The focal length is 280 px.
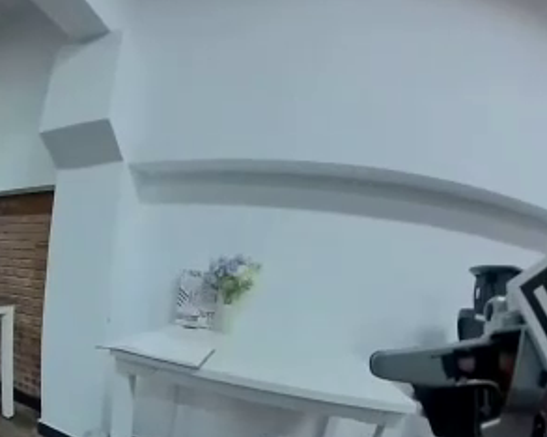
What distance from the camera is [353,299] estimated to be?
1.244m

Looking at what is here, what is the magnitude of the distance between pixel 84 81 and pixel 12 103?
92.5cm

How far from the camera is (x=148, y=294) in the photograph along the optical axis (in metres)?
1.227

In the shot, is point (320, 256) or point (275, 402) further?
point (320, 256)

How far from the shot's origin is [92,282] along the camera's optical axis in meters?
1.059

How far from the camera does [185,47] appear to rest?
4.532ft

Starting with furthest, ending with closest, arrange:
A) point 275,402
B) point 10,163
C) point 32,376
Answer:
point 10,163, point 32,376, point 275,402

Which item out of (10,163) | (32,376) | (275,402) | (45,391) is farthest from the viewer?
(10,163)

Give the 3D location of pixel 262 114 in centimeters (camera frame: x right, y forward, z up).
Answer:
(-3.3, 127.3, 44.3)

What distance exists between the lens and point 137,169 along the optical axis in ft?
4.218

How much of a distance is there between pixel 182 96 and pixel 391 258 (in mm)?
1173

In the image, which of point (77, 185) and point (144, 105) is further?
point (144, 105)

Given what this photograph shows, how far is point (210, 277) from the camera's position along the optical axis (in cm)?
111.9

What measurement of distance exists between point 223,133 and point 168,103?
319 millimetres

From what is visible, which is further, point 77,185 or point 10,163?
point 10,163

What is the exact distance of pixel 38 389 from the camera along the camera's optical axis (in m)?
1.085

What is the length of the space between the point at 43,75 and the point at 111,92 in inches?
36.82

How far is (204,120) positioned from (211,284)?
2.402 feet

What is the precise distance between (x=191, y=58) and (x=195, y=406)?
1.698m

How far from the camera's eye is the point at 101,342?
0.990m

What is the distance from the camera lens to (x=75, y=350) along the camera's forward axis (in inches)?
38.48

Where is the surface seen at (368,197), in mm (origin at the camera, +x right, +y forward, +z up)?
(423, 1358, 103)

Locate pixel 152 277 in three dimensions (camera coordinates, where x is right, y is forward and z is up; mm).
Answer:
(-570, 1249, -266)
